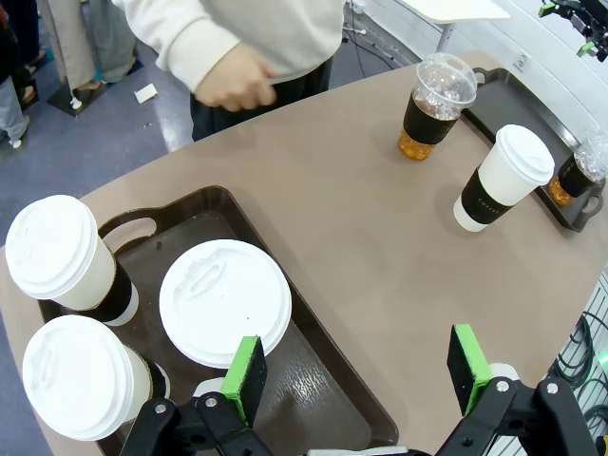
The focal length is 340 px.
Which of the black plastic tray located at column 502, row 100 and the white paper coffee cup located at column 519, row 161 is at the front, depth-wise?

The white paper coffee cup.

